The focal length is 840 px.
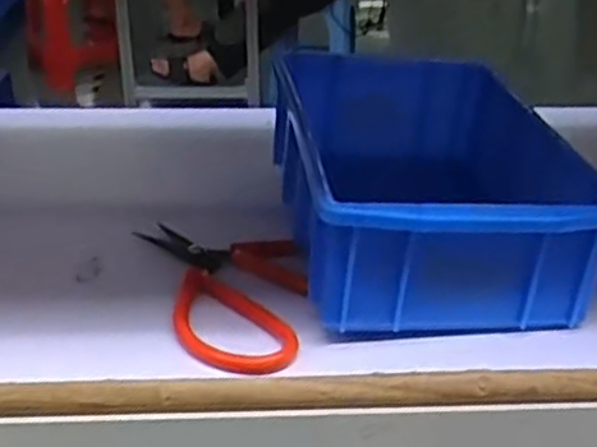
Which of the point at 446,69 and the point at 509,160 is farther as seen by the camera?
the point at 446,69

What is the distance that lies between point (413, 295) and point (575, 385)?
78mm

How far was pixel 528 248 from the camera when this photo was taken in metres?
0.35

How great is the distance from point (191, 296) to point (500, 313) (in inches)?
5.49

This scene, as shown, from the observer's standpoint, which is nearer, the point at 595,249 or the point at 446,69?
the point at 595,249

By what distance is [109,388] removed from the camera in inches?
13.44

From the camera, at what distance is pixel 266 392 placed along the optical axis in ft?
1.13

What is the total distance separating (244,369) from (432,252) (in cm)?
9.2

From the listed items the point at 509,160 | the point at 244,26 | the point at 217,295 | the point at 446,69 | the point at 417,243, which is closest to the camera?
the point at 417,243

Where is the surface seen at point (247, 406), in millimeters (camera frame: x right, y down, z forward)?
(-21, 75, 347)

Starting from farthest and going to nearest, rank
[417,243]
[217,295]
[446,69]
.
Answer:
[446,69] → [217,295] → [417,243]

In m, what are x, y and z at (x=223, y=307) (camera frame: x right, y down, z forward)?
(-0.034, 0.038, 0.384)

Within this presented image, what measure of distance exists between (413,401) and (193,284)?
0.382ft

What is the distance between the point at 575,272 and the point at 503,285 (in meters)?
0.03

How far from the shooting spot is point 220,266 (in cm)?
41.2

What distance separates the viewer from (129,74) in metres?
2.89

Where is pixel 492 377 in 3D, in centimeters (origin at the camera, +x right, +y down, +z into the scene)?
(8.1, 6.4, 34.9)

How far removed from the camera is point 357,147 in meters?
0.51

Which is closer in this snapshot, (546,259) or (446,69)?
(546,259)

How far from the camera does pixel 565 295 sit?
0.36 m

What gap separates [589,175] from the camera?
1.223ft

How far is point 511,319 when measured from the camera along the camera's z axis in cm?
36.5

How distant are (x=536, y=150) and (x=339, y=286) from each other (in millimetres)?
146
